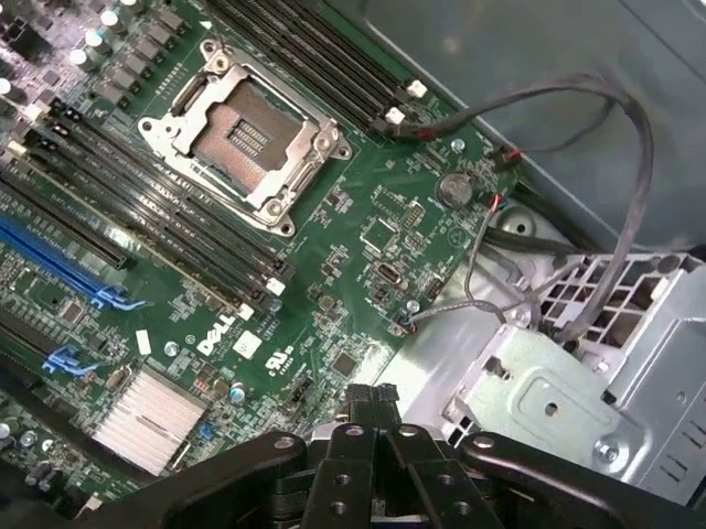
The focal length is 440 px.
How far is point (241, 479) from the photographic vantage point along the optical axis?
0.09m

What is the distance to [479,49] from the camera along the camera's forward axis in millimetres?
210

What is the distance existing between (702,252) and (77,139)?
34.1 centimetres

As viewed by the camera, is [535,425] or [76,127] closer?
[535,425]

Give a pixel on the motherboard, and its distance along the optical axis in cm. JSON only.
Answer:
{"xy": [363, 220], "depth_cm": 25.8}

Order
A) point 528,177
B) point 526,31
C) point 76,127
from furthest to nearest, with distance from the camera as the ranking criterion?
point 528,177, point 76,127, point 526,31

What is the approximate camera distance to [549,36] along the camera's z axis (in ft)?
0.58

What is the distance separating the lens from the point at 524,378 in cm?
18.8

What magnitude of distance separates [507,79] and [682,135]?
81mm

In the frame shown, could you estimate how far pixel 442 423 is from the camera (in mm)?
284

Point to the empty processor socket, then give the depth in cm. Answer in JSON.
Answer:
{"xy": [237, 138], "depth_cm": 24.5}

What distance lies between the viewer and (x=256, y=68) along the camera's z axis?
0.803 feet

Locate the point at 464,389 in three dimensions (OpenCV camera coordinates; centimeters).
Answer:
(5.0, 5.3, 19.1)

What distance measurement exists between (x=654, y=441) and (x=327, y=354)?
0.17 metres

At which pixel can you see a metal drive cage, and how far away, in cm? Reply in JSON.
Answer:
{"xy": [575, 386], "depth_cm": 19.3}

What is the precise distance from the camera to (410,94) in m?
0.24

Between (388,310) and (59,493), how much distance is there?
0.21 meters

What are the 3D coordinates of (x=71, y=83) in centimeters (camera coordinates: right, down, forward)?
(-15.2, -10.1, 23.3)

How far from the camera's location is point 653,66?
162 millimetres

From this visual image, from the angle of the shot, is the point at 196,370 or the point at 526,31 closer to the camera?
the point at 526,31
